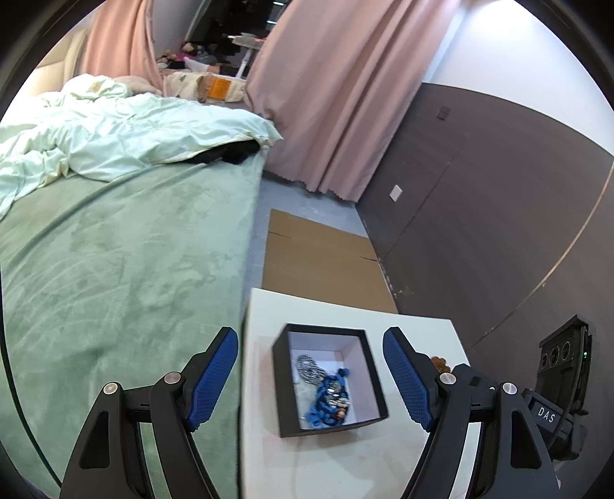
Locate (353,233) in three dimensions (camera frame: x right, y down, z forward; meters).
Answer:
(0.293, -0.216, 1.521)

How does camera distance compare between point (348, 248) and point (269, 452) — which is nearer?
point (269, 452)

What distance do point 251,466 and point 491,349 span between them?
809mm

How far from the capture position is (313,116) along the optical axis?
126.8 centimetres

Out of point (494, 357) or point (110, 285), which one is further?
point (494, 357)

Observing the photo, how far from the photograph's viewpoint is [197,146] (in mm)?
517

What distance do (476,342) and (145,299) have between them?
3.083 ft

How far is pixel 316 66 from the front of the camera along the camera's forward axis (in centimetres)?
105.0

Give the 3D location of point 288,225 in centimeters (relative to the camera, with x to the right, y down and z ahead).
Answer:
(-11.4, -22.9, 130.3)

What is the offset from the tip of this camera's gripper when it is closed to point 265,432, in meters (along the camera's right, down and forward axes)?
(-0.044, 0.136, 0.069)

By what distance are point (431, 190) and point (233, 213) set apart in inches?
40.46

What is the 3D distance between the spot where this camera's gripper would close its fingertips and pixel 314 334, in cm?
14.3

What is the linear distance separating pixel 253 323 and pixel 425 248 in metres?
1.00

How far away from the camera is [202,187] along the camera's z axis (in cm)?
47.2

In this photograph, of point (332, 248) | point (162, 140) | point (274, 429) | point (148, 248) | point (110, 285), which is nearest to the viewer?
point (274, 429)

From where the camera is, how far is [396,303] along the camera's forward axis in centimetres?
115.9

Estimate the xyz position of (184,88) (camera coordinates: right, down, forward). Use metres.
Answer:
(-0.836, -1.206, 1.084)

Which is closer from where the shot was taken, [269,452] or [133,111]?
[269,452]

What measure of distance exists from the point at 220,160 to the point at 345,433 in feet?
2.30

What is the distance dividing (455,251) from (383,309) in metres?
0.44

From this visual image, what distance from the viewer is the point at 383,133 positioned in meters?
1.37

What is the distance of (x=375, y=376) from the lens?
242mm

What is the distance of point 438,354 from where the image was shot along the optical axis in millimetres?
376

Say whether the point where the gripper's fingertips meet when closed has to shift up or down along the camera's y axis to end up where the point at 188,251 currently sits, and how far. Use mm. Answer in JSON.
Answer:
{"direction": "up", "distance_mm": 59}

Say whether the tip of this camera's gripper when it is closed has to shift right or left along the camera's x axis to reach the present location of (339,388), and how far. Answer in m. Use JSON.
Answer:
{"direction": "right", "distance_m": 0.037}

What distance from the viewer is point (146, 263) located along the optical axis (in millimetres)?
281

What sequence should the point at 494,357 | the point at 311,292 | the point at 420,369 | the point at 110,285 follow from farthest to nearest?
the point at 311,292 → the point at 494,357 → the point at 110,285 → the point at 420,369
